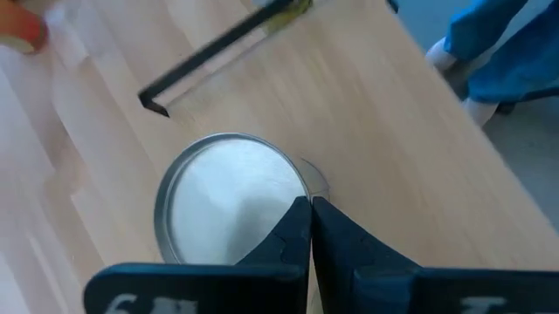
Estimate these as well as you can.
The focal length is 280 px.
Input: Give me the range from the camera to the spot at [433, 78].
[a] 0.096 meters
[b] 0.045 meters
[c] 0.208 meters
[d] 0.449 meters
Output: [c] 0.208 meters
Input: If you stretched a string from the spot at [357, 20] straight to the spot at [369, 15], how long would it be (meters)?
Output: 0.009 meters.
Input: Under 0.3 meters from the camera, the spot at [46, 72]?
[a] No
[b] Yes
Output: [a] No
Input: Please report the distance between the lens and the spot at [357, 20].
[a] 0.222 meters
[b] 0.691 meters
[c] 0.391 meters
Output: [a] 0.222 meters
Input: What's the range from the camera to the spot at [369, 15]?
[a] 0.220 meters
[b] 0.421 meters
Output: [a] 0.220 meters
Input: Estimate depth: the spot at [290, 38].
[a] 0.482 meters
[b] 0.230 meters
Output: [b] 0.230 meters
